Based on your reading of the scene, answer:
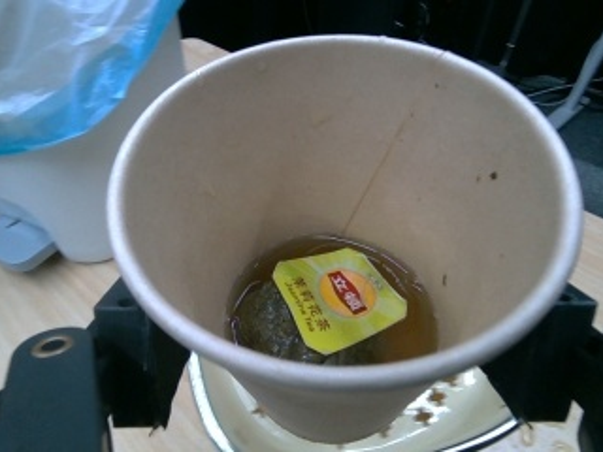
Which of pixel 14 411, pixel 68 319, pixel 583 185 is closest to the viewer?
pixel 14 411

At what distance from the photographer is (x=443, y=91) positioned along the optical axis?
0.271ft

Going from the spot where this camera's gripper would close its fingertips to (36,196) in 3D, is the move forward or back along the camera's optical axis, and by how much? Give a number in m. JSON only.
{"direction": "forward", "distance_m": 0.172}

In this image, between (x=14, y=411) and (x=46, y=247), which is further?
(x=46, y=247)

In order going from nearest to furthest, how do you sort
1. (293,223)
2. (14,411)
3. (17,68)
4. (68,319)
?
(14,411)
(293,223)
(17,68)
(68,319)

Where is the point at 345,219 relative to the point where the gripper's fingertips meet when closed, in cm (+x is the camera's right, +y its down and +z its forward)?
(0.8, -1.1, 1.3)

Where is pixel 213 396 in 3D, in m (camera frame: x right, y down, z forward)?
(-0.033, 0.063, 0.150)

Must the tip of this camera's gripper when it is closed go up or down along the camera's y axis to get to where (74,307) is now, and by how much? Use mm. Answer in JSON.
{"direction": "down", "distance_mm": 57}

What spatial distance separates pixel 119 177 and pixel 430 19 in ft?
6.966

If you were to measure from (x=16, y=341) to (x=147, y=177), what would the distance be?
312mm

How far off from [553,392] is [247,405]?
0.116m

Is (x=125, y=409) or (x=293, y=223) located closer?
(x=125, y=409)

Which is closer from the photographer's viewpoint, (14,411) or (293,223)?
(14,411)

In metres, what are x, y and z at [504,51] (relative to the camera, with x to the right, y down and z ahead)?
(0.938, -0.808, 1.917)

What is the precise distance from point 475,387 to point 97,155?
0.264 metres

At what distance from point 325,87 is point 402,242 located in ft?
0.161

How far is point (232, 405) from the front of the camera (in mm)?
154

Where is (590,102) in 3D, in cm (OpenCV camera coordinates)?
(122.9, -52.5, 176.7)

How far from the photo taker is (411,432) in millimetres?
161

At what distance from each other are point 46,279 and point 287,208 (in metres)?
0.311

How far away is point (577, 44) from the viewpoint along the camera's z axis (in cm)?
177.4

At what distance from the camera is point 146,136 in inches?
2.73

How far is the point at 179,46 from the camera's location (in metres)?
0.310

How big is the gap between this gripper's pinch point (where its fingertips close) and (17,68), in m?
0.210

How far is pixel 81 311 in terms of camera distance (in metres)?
0.317

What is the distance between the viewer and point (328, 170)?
0.357 feet

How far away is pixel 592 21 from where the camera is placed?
66.77 inches
